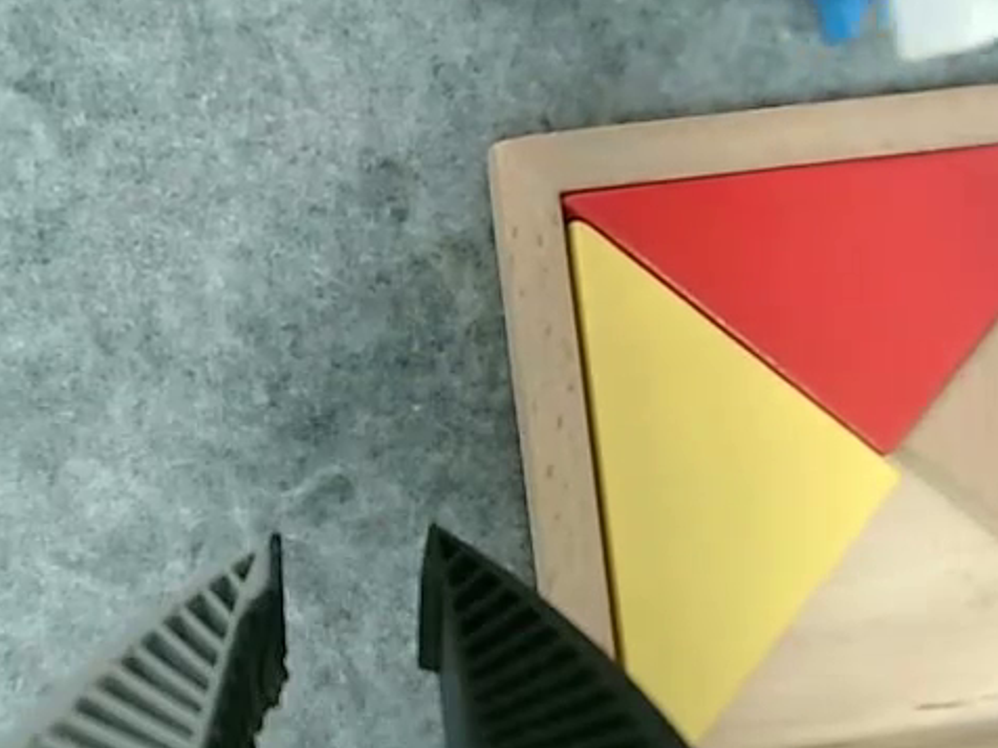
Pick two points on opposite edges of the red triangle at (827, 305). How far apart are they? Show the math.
Actual span ~ 4.3 cm
Opposite edges: (812, 164), (840, 422)
Span in pixels = sqrt((840 - 812)**2 + (422 - 164)**2) = 260 px
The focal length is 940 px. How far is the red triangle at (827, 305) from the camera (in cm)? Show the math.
Depth = focal length * actual span / span in pixels = 940 * 4.3 / 260 = 15.5 cm
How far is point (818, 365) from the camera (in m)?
0.16
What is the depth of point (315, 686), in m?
0.16
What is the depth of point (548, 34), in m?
0.16
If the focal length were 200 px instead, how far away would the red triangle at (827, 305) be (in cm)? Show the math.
Depth = focal length * actual span / span in pixels = 200 * 4.3 / 260 = 3.3 cm
